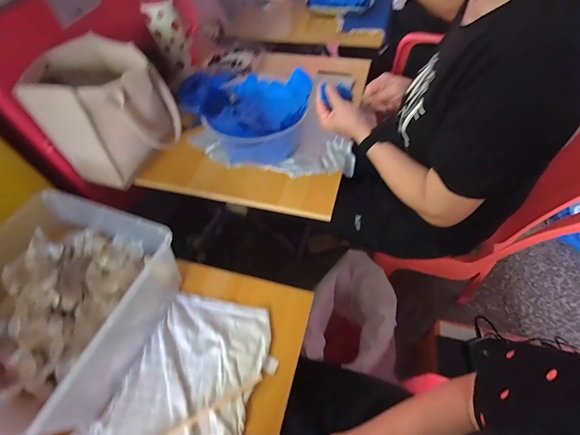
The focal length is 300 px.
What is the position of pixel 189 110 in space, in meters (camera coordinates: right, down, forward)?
(-0.266, -0.282, 0.788)

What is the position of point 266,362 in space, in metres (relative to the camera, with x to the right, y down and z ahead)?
(-0.038, 0.232, 0.476)

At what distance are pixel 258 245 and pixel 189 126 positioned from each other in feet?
1.501

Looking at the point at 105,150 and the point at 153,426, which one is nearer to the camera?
the point at 153,426

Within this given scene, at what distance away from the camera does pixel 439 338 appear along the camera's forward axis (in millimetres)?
760

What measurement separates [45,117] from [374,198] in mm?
674

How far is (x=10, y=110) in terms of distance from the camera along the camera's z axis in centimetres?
56.9

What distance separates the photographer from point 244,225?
1.038 meters

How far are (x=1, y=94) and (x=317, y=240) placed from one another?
0.877 metres

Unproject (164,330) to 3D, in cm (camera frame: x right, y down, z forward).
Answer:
(-21.8, 19.6, 51.8)

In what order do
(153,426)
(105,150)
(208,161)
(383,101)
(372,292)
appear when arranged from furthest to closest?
(372,292), (208,161), (383,101), (105,150), (153,426)

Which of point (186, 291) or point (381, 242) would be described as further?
point (381, 242)

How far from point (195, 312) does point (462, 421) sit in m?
0.417

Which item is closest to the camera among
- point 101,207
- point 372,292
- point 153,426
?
point 153,426

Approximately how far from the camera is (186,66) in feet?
2.853

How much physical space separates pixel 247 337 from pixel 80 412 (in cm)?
24.6

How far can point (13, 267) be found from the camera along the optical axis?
515 millimetres

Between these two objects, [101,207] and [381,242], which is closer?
[101,207]

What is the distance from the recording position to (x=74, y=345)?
0.455 m

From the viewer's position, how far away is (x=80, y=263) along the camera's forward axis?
0.544 m

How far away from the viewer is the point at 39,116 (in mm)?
544

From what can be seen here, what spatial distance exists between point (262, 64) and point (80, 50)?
0.539 meters

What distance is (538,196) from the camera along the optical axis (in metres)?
0.743
